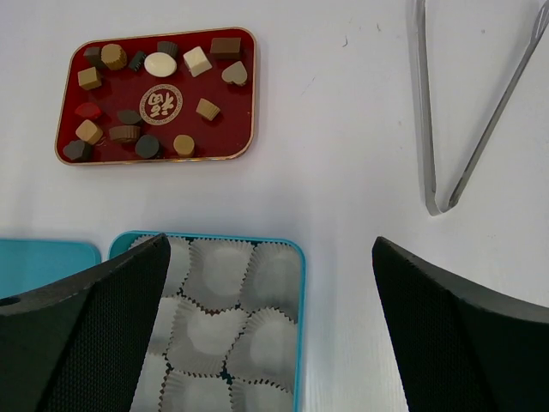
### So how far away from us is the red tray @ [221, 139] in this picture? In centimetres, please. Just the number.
38.2

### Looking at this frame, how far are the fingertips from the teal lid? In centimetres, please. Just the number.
36.5

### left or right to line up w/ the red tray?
left

